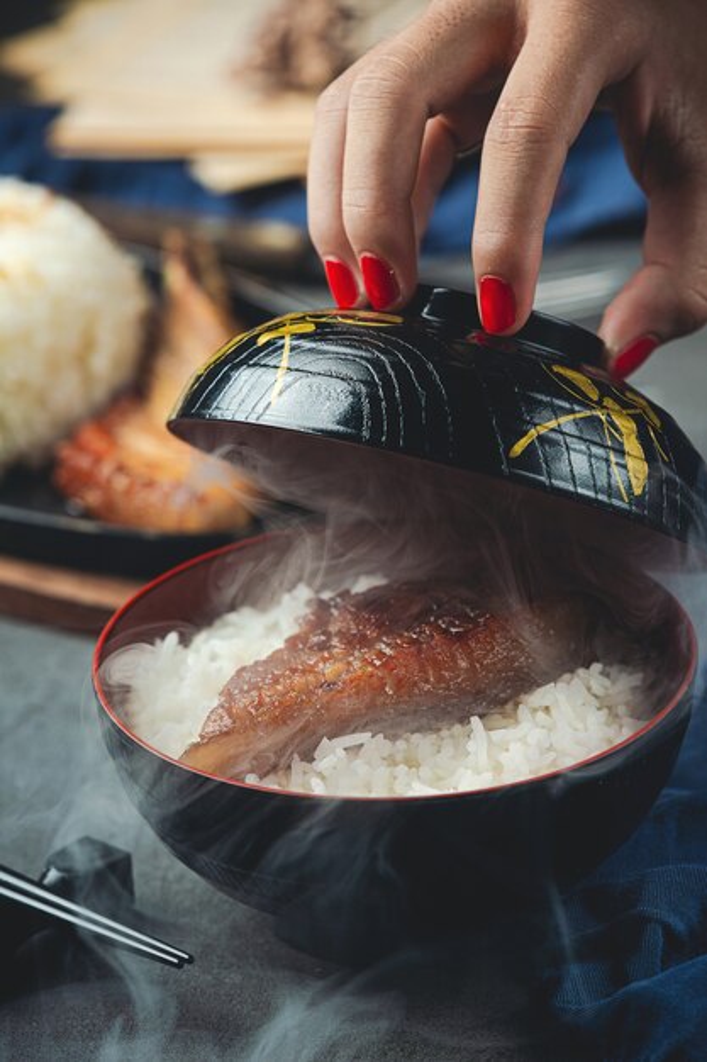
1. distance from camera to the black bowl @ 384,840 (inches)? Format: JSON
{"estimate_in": 15.5}
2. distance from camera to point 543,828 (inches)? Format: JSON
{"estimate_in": 15.8}
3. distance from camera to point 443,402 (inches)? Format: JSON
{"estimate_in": 15.8}
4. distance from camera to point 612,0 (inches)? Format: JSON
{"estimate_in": 18.0}
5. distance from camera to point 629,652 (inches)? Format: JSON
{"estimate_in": 18.2}
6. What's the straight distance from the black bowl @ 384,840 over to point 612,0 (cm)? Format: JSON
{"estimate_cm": 23.4}
